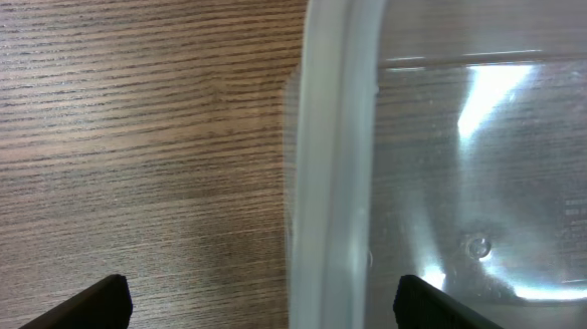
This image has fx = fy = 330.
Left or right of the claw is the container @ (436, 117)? right
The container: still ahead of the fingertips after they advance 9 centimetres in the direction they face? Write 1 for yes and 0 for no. 0
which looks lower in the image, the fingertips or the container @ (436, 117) the fingertips
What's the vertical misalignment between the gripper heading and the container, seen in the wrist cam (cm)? up 3.5 centimetres
